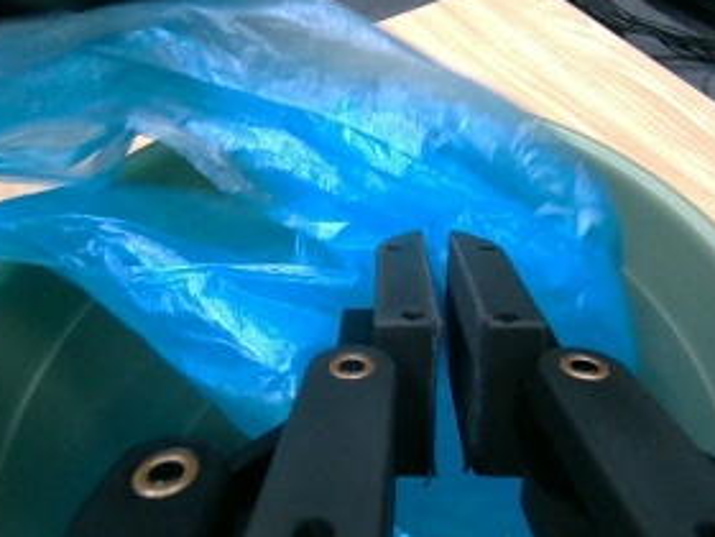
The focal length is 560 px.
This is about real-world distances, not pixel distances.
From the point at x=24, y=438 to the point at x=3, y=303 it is four centimetres.
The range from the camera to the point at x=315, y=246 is thirteen centimetres.
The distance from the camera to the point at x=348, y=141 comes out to fifteen centimetres.
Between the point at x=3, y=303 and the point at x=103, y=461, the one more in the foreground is the point at x=3, y=303.
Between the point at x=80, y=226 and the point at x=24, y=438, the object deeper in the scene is the point at x=24, y=438.
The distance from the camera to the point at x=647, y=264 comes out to seventeen centimetres.
